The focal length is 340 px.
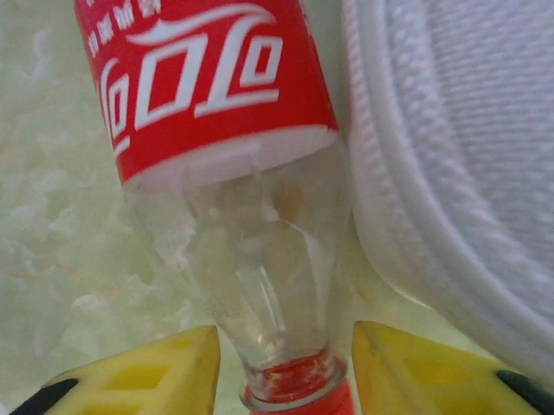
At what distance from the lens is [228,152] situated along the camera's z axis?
0.07 m

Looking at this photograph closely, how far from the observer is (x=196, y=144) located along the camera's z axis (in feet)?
0.23

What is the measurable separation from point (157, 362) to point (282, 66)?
0.07m

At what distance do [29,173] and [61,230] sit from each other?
32 mm

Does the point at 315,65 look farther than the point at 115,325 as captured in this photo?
No

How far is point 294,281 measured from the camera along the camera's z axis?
0.266 feet

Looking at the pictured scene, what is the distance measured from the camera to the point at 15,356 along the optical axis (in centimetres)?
14.0

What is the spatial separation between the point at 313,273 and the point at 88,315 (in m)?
0.10

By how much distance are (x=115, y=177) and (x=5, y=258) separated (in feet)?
0.20

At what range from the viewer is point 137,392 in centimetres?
6.1

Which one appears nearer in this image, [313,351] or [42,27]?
[313,351]

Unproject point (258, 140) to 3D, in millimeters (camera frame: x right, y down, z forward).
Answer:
(-4, -14, 71)

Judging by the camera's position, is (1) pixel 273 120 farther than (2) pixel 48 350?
No

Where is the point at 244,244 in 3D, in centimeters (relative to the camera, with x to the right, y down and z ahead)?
(-0.8, 0.8, 7.7)

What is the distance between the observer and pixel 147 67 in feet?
0.23

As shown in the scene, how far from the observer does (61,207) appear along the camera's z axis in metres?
0.14

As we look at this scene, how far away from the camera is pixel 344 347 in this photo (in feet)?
0.39

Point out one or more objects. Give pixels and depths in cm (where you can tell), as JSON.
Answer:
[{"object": "red cap", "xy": [313, 405]}, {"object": "cola bottle", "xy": [209, 86], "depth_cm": 6.8}]
